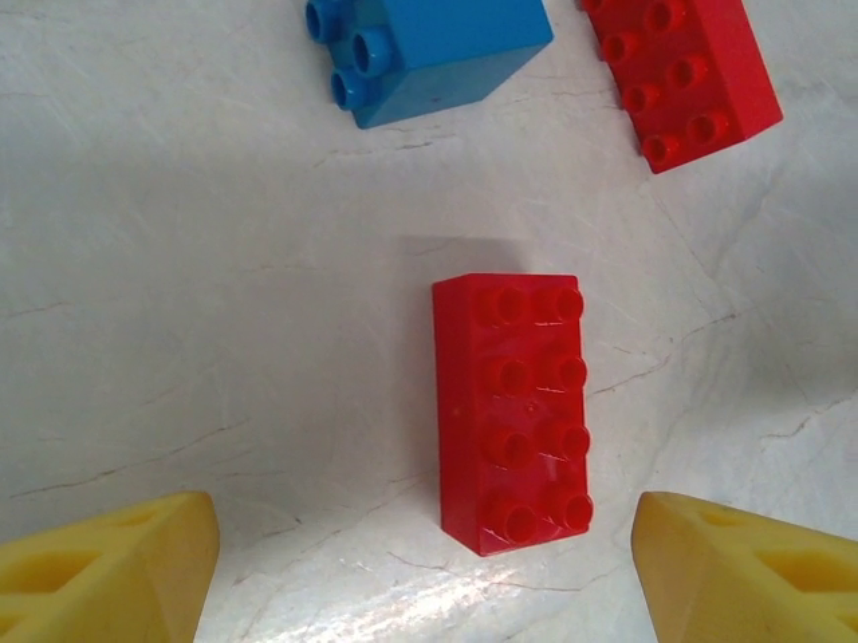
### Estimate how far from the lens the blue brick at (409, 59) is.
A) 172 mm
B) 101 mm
B

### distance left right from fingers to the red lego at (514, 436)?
20 mm to the right

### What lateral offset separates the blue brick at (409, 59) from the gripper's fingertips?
3 mm to the left

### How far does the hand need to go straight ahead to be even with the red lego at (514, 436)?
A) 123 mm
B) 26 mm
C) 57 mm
B

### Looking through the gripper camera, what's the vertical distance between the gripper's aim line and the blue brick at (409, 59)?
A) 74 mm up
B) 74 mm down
A

